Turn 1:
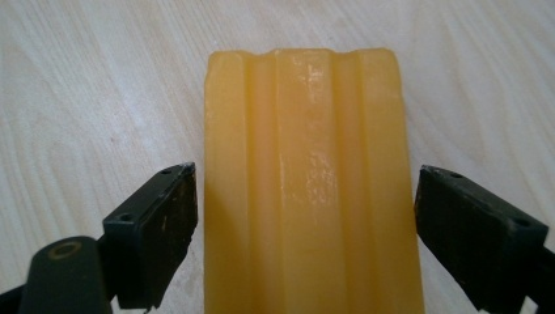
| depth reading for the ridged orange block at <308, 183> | 3 inches. |
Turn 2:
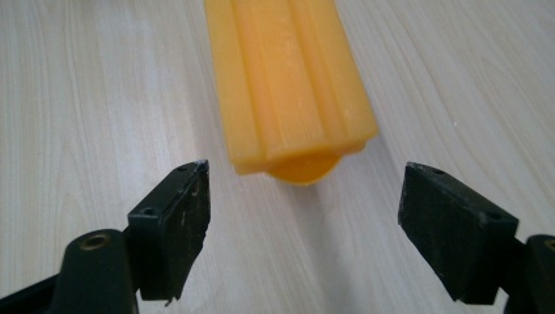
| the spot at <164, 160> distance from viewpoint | 9 inches. |
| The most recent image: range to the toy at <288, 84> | 5 inches. |
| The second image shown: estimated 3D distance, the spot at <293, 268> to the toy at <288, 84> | 5 inches. |
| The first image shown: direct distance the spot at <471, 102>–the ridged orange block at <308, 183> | 4 inches. |
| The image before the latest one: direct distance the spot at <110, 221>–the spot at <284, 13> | 5 inches. |
